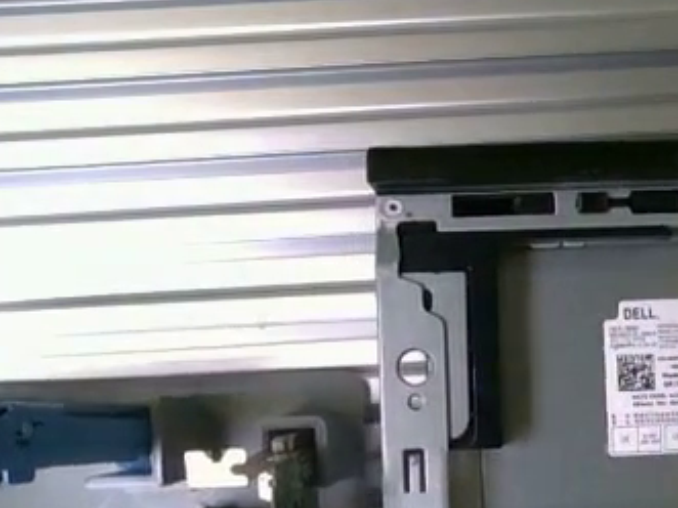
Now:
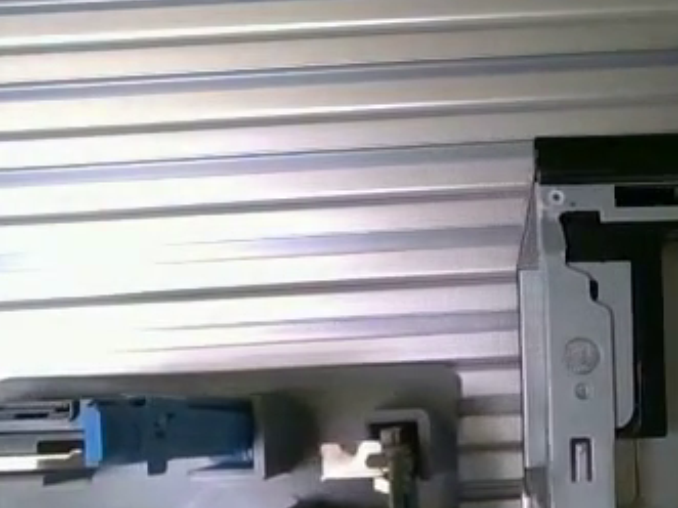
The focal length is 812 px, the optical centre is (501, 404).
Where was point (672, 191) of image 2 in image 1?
[511, 201]
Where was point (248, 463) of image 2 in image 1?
[148, 470]
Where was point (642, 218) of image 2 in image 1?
[479, 228]
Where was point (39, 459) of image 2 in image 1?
out of view
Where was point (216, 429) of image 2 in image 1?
[103, 436]
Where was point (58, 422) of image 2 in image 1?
out of view
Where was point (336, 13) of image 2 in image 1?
[244, 19]
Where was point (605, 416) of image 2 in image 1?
[438, 427]
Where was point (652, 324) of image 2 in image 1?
[487, 335]
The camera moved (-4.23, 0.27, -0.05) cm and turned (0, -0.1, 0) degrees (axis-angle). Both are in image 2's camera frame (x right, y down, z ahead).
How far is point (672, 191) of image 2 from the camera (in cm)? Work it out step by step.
Same point in image 1: (511, 201)
Lens distortion: small
Corrected for the turn = (511, 201) rotated by (0, 0.1, 0) degrees = (512, 201)
Parallax in x = 512 - 672 = -160 px
Pixels from centre = 512 - 501 = 11 px
Depth = (focal length * move right - pixels from centre * move ahead) / parallax = (812 * (-4.23) - 11 * (-0.05)) / (-160) = (-3434.76 - (-0.55)) / (-160) = -3434.21 / (-160) = 21.5 cm
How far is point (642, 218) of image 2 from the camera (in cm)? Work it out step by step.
Same point in image 1: (479, 228)
Lens distortion: small
Corrected for the turn = (479, 228) rotated by (0, 0.1, 0) degrees = (480, 228)
Parallax in x = 480 - 642 = -162 px
Pixels from centre = 480 - 501 = -21 px
Depth = (focal length * move right - pixels from centre * move ahead) / parallax = (812 * (-4.23) - (-21) * (-0.05)) / (-162) = (-3434.76 - 1.05) / (-162) = -3435.81 / (-162) = 21.2 cm
